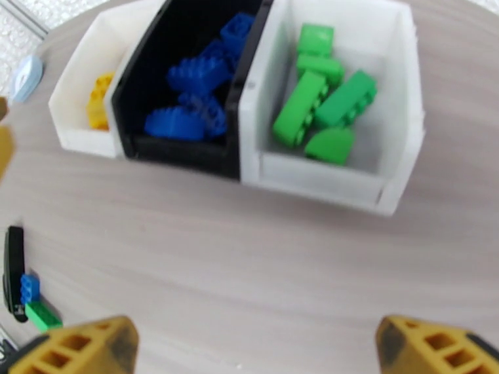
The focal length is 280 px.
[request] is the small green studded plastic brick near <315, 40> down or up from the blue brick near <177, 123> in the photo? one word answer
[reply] Up
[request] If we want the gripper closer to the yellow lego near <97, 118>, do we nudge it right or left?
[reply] Left
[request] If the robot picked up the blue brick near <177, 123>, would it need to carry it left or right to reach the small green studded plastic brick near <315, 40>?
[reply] Right
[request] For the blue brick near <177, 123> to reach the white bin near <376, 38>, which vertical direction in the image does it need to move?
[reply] Up
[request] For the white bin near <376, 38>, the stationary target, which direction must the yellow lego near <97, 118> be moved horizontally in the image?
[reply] Right
